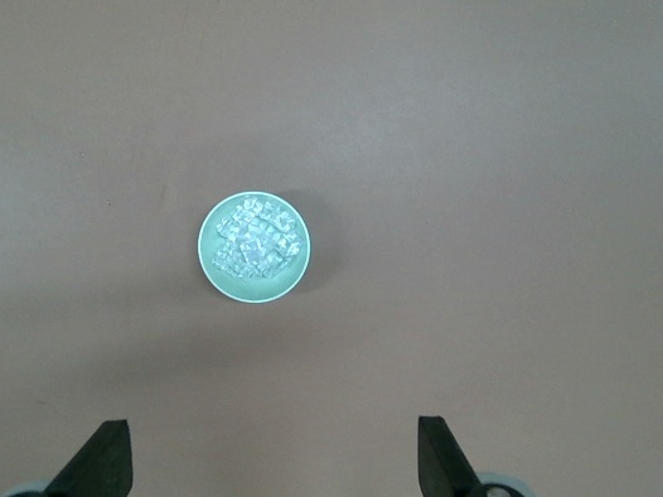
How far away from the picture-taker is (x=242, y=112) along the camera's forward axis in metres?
0.609

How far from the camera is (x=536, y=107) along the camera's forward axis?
0.620m

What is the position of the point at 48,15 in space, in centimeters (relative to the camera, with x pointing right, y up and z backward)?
(-35.2, 29.0, -58.4)

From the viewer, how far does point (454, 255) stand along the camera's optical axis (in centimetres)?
63.8

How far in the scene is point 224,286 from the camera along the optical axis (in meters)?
0.593

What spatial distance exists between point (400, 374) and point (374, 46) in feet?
1.385

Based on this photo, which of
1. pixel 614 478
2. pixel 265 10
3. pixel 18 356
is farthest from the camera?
pixel 614 478

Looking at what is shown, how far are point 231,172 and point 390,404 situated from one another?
373mm

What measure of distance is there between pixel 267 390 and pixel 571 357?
0.408 m

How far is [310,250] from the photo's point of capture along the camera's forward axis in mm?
632

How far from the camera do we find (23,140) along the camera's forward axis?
60.2 cm

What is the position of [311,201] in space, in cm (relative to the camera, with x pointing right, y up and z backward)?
(-2.6, 6.0, -62.4)

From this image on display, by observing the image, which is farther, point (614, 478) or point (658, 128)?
point (614, 478)

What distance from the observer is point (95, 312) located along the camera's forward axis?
633 mm

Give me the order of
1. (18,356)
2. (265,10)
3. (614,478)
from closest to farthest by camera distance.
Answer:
(265,10)
(18,356)
(614,478)

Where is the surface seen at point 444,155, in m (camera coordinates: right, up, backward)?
(0.141, 0.117, -0.623)

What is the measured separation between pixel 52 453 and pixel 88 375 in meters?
0.129

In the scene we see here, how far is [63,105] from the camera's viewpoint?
0.599m

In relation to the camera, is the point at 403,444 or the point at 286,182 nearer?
the point at 286,182

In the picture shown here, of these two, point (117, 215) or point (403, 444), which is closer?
point (117, 215)

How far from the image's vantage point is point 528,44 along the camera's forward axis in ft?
2.004

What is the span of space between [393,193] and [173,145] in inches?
11.31

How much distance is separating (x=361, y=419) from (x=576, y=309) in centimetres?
32.0
